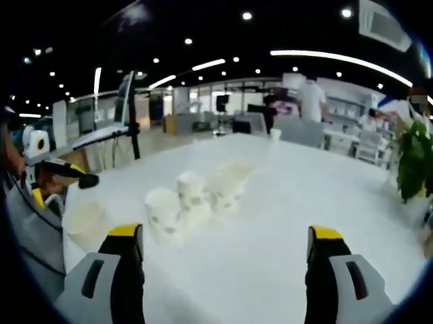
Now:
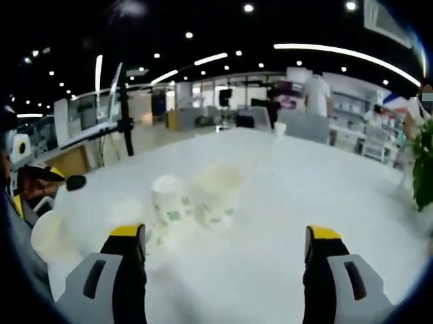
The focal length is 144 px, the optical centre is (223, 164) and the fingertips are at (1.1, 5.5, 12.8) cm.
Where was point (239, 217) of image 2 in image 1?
[240, 215]
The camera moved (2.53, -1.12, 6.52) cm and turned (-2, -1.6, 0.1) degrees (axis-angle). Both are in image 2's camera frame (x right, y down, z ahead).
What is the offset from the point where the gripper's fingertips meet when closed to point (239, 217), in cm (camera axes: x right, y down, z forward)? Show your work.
Same point in image 1: (240, 215)
Lens distortion: small
Corrected for the turn = (240, 215) rotated by (2, 1.6, -0.1) degrees = (244, 210)
Shift in y = 210 - 217 = -7 px, too small to triangulate
Depth ~ 24.3 cm
Right of the camera ~ 2.8 cm
Down from the camera ~ 9.4 cm
From the fingertips = (right, down, depth) - fingertips = (2.8, 9.4, 24.3) - (1.1, 5.5, 12.8) = (1.7, 3.9, 11.5) cm
Between the fingers? no
